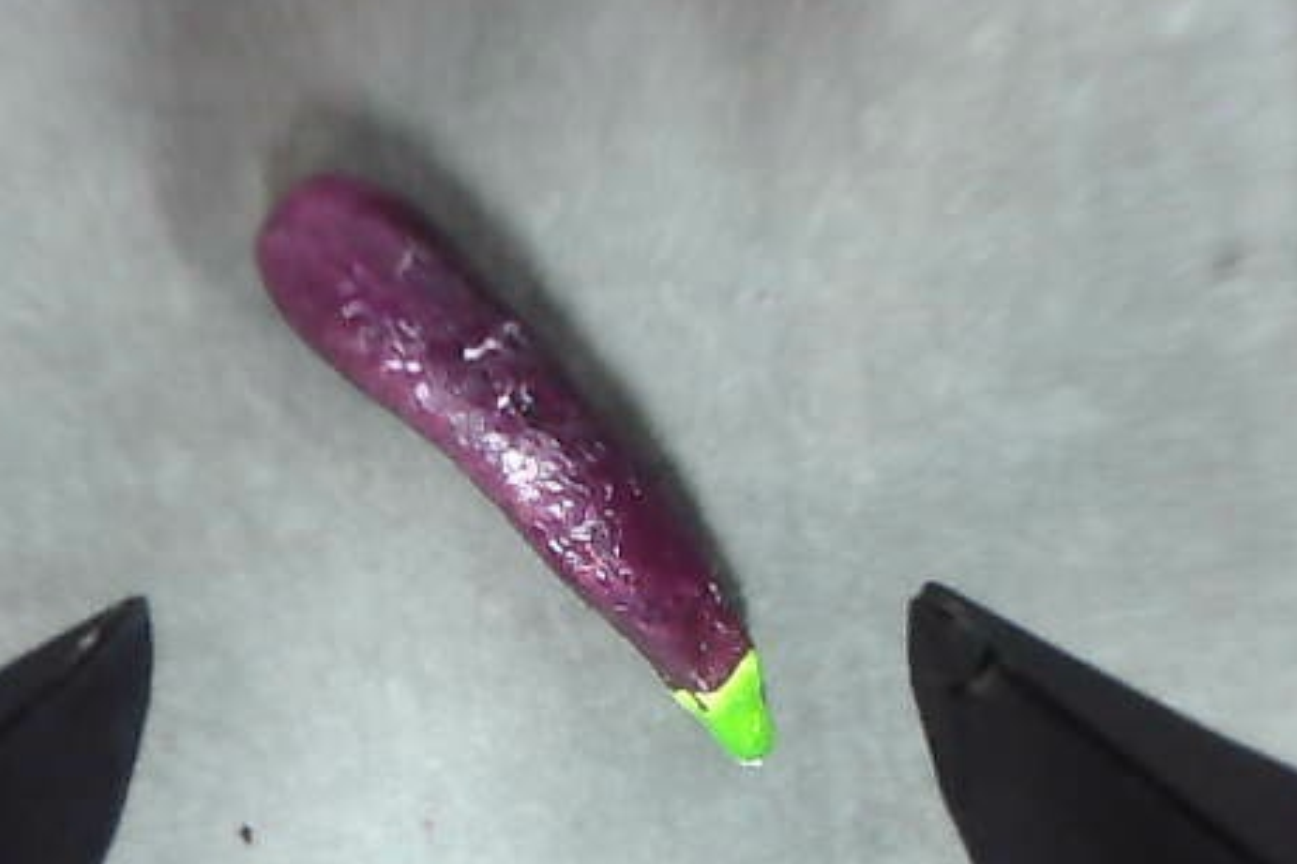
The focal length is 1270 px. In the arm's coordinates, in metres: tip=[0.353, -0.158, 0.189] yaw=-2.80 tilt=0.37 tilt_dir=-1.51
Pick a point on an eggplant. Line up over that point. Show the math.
Eggplant: at (502, 440)
Spot straight below the gripper: (461, 483)
Offset right in the picture ≈ 0.008 m
Offset up in the picture ≈ 0.012 m
Picture right, in the arm's axes = (cos(yaw), sin(yaw)) = (cos(-2.80), sin(-2.80)) = (-0.942, -0.335)
Picture up, in the arm's axes = (-sin(yaw), cos(yaw)) = (0.335, -0.942)
Move = offset right · picture right + offset up · picture up = 0.008 · (-0.942, -0.335) + 0.012 · (0.335, -0.942) = (-0.004, -0.014) m
Target = tip + move = (0.353, -0.158) + (-0.004, -0.014) = (0.349, -0.172) m
Distance to move = √((-0.004)² + (-0.014)²) = 0.015 m
Lined up before moving (within 0.02 m)? 0.015 < 0.02, so yes
